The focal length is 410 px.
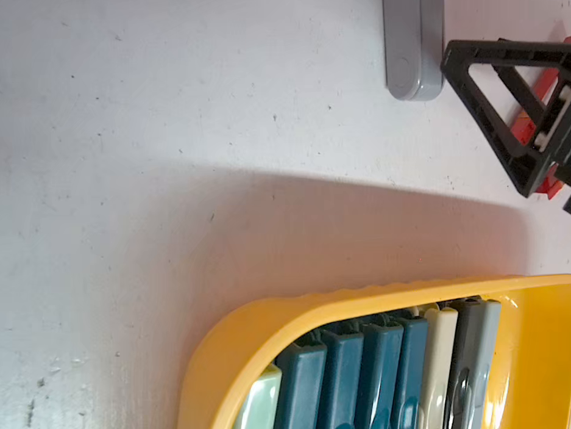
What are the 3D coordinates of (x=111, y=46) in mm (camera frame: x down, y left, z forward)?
(-60, 63, 188)

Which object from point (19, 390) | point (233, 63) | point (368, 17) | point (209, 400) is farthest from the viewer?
point (368, 17)

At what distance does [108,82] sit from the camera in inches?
7.45

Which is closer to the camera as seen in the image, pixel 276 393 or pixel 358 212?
pixel 276 393

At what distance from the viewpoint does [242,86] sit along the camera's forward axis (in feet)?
0.705

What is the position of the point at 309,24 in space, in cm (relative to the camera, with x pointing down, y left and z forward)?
(-9.5, -1.5, 23.0)

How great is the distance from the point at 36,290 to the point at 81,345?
0.026 metres

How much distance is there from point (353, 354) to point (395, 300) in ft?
0.179

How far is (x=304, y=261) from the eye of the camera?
0.794 feet

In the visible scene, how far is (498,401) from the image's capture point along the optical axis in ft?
1.199

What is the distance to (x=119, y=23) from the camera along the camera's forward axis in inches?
7.45

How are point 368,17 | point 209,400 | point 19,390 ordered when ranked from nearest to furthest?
point 209,400
point 19,390
point 368,17

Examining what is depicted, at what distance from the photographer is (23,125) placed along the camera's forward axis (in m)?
0.179

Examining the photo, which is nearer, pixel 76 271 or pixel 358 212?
pixel 76 271

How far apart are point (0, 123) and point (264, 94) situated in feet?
0.327

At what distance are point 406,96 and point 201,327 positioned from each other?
0.559 feet

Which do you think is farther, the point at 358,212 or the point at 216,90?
the point at 358,212

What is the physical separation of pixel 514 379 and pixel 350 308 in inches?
11.95

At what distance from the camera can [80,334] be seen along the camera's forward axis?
193 mm

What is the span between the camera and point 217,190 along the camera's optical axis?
214 millimetres

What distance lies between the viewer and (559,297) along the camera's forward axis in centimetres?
32.1

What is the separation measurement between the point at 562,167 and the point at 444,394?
173mm

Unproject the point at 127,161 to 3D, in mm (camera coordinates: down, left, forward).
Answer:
(-19, 60, 195)
